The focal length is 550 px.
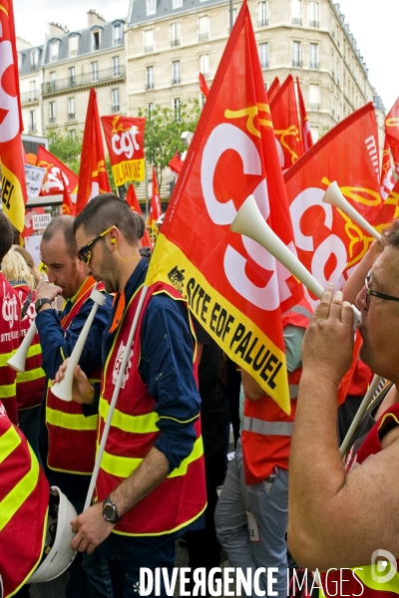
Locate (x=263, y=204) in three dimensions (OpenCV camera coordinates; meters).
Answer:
(0.26, -0.38, 2.20)

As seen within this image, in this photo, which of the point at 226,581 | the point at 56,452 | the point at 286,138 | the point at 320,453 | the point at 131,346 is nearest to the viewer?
the point at 320,453

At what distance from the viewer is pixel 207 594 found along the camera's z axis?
3330mm

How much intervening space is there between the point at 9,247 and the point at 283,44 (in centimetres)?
4488

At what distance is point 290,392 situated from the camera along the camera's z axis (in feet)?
8.58

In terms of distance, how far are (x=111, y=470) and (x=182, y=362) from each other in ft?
1.76

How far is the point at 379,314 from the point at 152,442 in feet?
3.64

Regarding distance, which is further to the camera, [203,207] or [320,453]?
[203,207]

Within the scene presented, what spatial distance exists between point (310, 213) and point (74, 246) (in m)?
1.42

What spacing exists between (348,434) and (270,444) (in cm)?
99

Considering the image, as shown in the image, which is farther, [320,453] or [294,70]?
[294,70]

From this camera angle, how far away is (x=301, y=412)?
4.39 ft

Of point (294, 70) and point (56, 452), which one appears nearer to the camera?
point (56, 452)

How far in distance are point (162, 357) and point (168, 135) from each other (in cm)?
3457

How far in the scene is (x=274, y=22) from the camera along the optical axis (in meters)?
43.3

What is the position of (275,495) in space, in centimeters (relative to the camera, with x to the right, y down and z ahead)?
(36, 93, 259)

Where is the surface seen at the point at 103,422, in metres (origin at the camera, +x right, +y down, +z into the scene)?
(-0.40, 0.52, 2.30)

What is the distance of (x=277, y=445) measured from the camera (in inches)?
103

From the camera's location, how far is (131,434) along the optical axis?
2.15 meters

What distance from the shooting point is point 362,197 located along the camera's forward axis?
3.68 m

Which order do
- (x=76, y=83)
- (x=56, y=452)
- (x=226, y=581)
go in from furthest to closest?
(x=76, y=83) > (x=226, y=581) > (x=56, y=452)

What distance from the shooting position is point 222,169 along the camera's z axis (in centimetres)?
216

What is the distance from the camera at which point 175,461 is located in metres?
2.02
